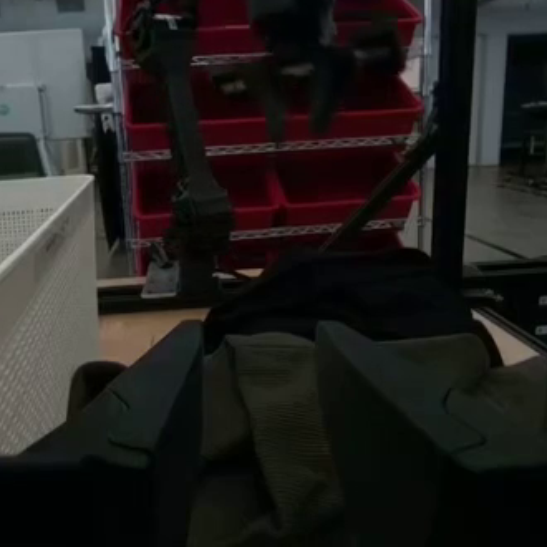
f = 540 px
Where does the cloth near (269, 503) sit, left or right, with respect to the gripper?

Right, judging by the image.

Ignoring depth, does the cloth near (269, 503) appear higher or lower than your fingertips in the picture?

In the picture, the cloth near (269, 503) appears lower than the fingertips.

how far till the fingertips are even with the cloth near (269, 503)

7 cm along the approach axis.

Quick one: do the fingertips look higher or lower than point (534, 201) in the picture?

In the picture, the fingertips appear lower than point (534, 201).

